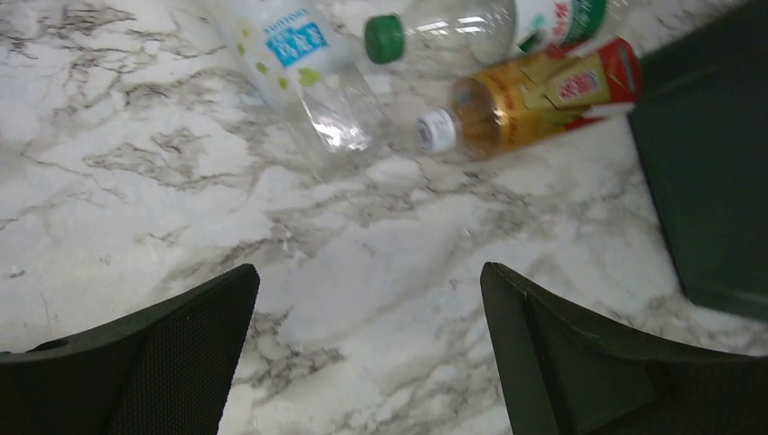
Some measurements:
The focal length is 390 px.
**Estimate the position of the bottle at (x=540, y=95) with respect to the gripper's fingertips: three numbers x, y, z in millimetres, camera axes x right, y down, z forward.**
(116, -109, 130)

